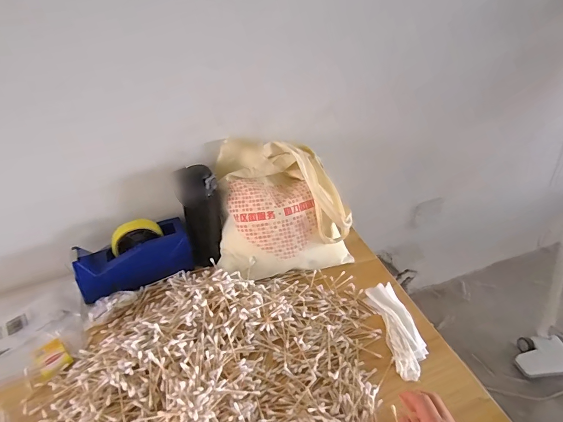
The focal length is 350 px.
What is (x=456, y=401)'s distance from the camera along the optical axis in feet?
1.794

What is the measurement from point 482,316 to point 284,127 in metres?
0.955

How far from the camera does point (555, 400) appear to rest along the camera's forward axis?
1012 millimetres

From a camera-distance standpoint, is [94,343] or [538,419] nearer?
[94,343]

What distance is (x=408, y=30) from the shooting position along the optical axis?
100.5cm

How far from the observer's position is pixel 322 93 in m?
1.221

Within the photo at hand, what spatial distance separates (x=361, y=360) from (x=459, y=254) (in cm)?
75.9

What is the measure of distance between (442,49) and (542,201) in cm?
51.4

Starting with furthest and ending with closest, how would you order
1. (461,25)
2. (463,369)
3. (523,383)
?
1. (523,383)
2. (461,25)
3. (463,369)

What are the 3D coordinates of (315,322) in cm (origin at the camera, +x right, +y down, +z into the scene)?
(6.1, 19.8, 62.3)

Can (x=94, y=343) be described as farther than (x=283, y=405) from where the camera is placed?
Yes

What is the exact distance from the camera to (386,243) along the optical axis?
125.3 centimetres

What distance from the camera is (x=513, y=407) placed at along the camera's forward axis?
1028 millimetres

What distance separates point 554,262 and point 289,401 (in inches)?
38.84

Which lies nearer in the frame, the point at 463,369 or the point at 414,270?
the point at 463,369

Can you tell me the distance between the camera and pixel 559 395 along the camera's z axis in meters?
1.019

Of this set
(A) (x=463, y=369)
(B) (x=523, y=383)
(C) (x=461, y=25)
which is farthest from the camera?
(B) (x=523, y=383)

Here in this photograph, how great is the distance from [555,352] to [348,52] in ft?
3.742

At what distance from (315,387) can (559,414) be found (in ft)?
2.972

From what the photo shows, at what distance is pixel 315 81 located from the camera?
1.204m

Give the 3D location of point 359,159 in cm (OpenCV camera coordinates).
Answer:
(26.7, -17.8, 120.5)

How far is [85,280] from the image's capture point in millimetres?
616

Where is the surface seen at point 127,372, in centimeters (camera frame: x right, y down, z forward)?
(-22.8, 23.9, 51.8)
